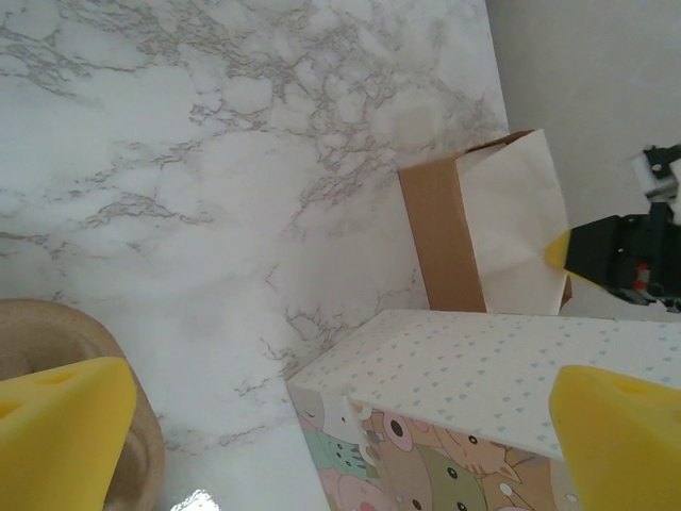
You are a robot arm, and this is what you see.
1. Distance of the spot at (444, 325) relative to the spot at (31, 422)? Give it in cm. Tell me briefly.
23.9 cm or so.
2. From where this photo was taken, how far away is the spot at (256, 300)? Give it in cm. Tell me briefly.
26.0 cm, roughly.
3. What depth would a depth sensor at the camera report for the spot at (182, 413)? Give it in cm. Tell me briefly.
About 22.2 cm.
